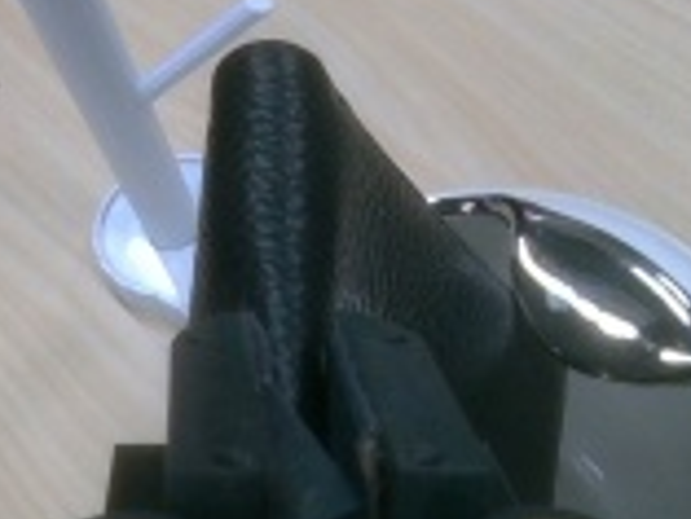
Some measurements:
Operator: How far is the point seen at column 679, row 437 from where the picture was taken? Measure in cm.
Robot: I'd say 18.4 cm.
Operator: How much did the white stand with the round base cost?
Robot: Can't tell from the photo.
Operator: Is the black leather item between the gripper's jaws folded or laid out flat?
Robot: Folded.
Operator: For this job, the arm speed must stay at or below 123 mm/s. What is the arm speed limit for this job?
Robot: 123 mm/s
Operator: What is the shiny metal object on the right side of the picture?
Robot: It looks like a spoon.
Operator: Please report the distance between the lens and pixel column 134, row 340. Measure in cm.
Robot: Roughly 32.1 cm.
